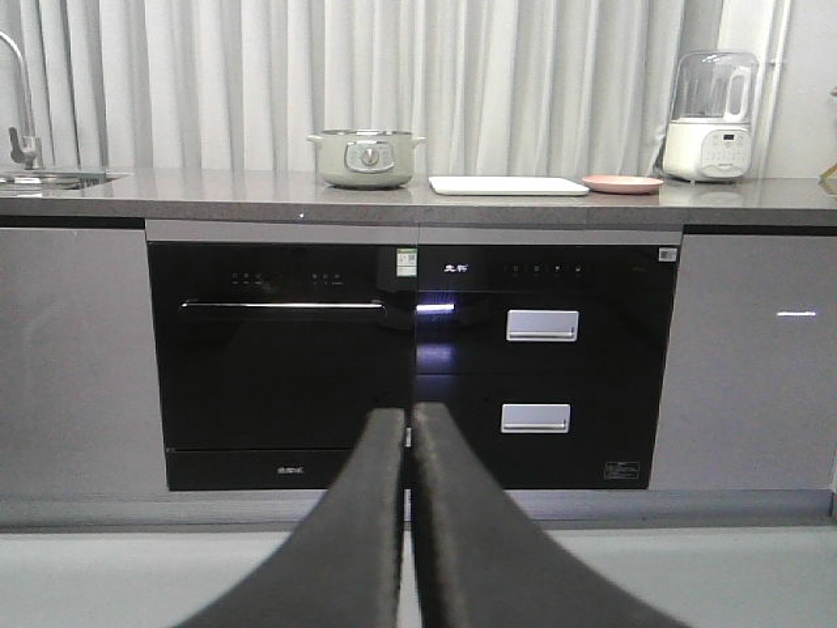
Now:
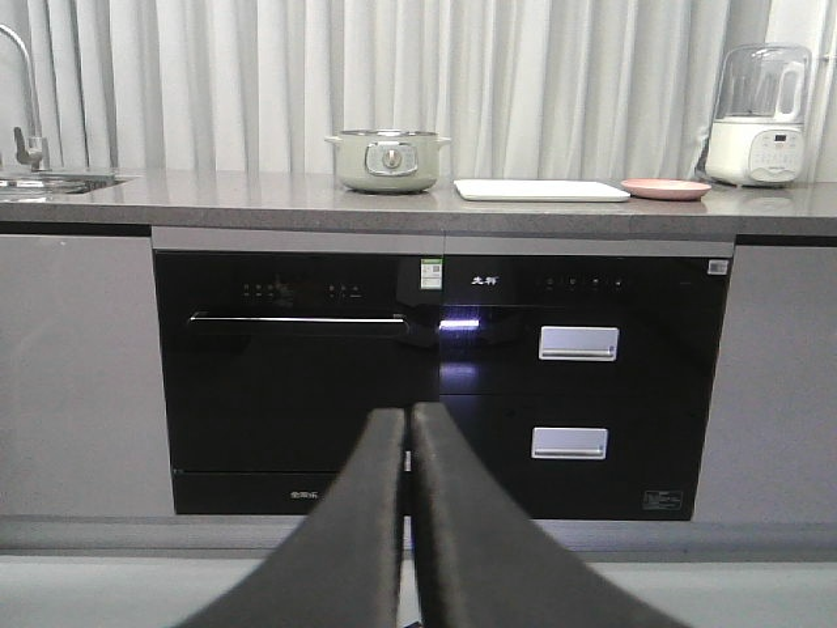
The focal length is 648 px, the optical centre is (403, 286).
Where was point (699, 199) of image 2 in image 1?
[653, 193]
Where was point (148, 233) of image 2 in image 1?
[142, 226]
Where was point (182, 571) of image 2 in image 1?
[175, 544]
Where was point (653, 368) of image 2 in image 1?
[610, 347]
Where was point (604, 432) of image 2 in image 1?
[567, 407]
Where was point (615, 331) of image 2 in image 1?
[575, 314]
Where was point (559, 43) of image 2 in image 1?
[526, 49]
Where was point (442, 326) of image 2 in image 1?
[419, 310]
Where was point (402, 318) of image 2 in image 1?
[380, 303]
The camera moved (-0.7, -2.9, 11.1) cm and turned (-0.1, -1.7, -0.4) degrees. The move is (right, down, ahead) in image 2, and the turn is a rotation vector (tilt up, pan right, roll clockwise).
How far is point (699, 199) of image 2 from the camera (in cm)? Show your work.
Match in image 1: (653, 193)
Lens distortion: small
With the camera's turn undone = (653, 193) rotated by (0.1, 1.7, 0.4) degrees = (676, 193)
Shift in x = 676 - 699 = -23 px
Pixels from centre = 676 - 403 = 273 px
Depth = (focal length * move right - pixels from centre * move ahead) / shift = (648 * (-0.7) - 273 * 11.1) / (-23) = (-453.6 - 3030.3) / (-23) = -3483.9 / (-23) = 151.5 cm
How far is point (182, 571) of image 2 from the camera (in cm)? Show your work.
Match in image 1: (175, 544)
Lens distortion: small
With the camera's turn undone = (175, 544) rotated by (0.1, 1.7, 0.4) degrees = (195, 539)
Shift in y = 539 - 571 = -32 px
Pixels from centre = 539 - 286 = 253 px
Depth = (focal length * move down - pixels from centre * move ahead) / shift = (648 * (-2.9) - 253 * 11.1) / (-32) = (-1879.2 - 2808.3) / (-32) = -4687.5 / (-32) = 146.5 cm
